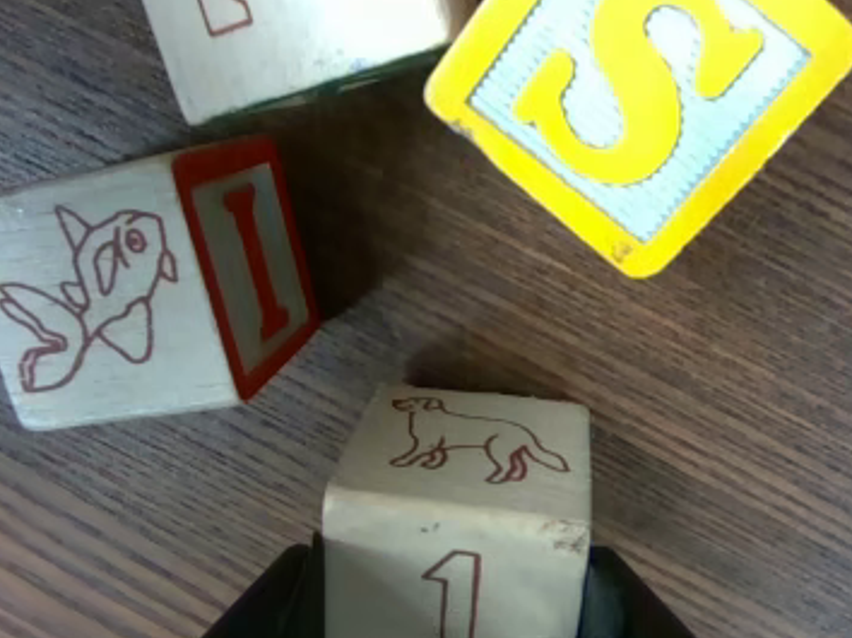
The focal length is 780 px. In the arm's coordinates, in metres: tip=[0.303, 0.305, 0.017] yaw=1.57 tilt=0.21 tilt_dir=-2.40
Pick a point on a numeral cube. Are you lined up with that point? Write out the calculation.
Numeral cube: pixel (456, 494)
Where the gripper would land: (450, 582)
Offset right in the picture ≈ 0.001 m
Offset up in the picture ≈ 0.013 m
Picture right, in the arm's axes = (cos(yaw), sin(yaw)) = (cos(1.57), sin(1.57)) = (0.001, 1.000)
Picture up, in the arm's axes = (-sin(yaw), cos(yaw)) = (-1.000, 0.001)
Move = offset right * picture right + offset up * picture up = 0.001 * (0.001, 1.000) + 0.013 * (-1.000, 0.001) = (-0.013, 0.001) m
New position = tip + move = (0.303, 0.305) + (-0.013, 0.001) = (0.290, 0.306) m
Length of the move = sqrt((-0.013)^2 + 0.001^2) = 0.013 m
Lined up (within 0.02 m)? 0.013 < 0.02, so yes
